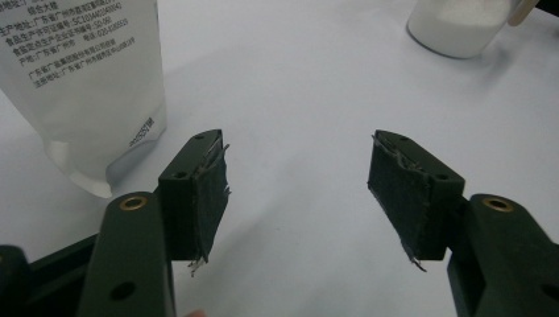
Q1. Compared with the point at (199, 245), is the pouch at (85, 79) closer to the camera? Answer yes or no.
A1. No.

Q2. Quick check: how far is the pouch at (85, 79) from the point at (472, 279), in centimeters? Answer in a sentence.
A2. The vector from the pouch at (85, 79) to the point at (472, 279) has a length of 13.9 centimeters.

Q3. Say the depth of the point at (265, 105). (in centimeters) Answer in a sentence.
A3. The camera sees the point at (265, 105) at a depth of 19.4 centimeters.

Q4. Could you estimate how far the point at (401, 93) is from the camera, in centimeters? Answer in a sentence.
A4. From where the picture was taken, the point at (401, 93) is about 22.7 centimeters away.

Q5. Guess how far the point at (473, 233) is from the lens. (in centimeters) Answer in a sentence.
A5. The distance between the lens and the point at (473, 233) is 6.6 centimeters.

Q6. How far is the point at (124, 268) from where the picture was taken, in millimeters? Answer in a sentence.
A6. The depth of the point at (124, 268) is 54 millimeters.

